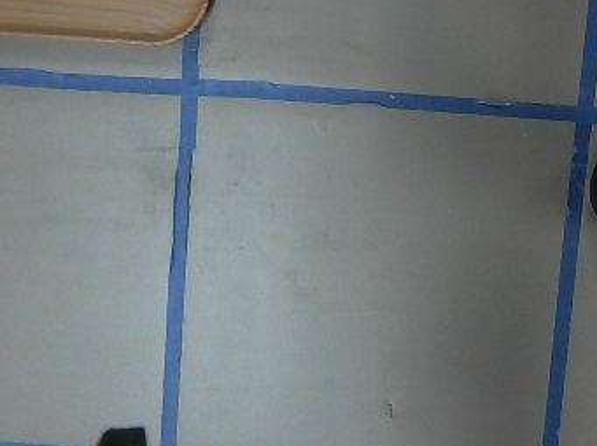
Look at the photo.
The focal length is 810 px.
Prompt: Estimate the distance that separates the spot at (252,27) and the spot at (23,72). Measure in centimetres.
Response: The distance from the spot at (252,27) to the spot at (23,72) is 14.2 cm.

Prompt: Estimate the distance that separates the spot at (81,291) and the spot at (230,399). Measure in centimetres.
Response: The distance from the spot at (81,291) to the spot at (230,399) is 11.5 cm.

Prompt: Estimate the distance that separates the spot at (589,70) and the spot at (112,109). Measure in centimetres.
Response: The distance from the spot at (589,70) to the spot at (112,109) is 29.1 cm.

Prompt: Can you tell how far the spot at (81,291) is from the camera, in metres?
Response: The z-distance from the camera to the spot at (81,291) is 0.516 m.

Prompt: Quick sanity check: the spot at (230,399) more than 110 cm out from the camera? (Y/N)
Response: N.

